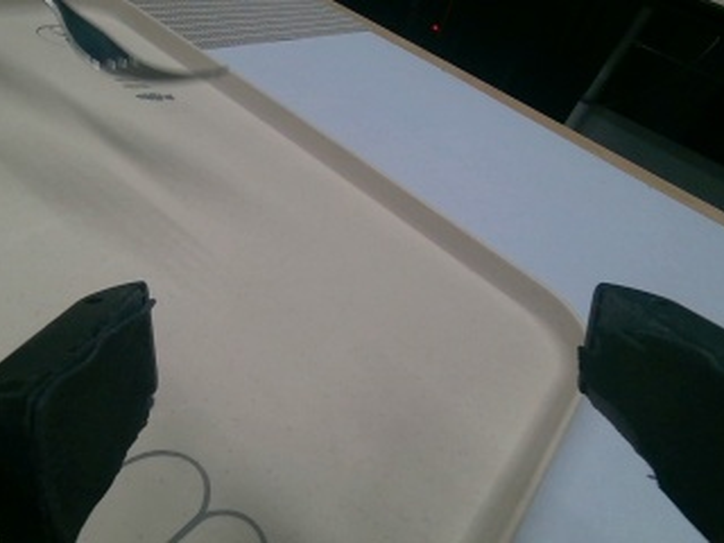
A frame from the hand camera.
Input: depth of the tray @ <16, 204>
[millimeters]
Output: About 174 mm.
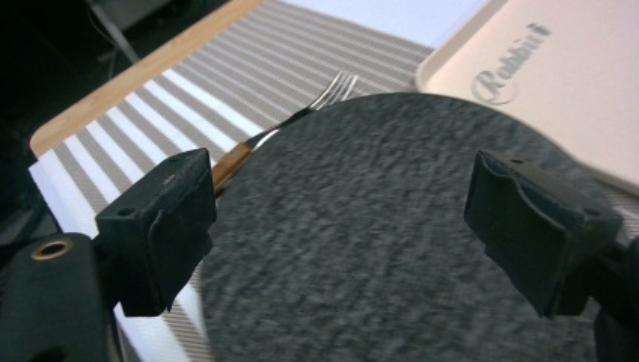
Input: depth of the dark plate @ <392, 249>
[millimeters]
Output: About 170 mm.
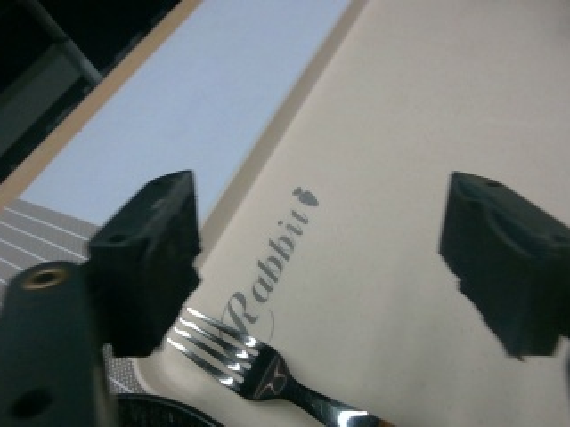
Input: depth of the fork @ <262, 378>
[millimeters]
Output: About 166 mm.
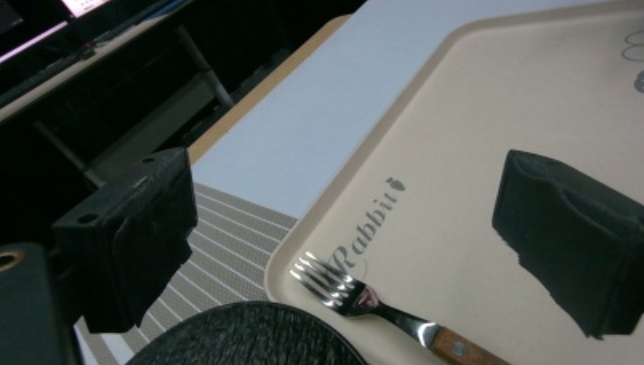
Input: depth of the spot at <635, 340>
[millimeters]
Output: About 147 mm.
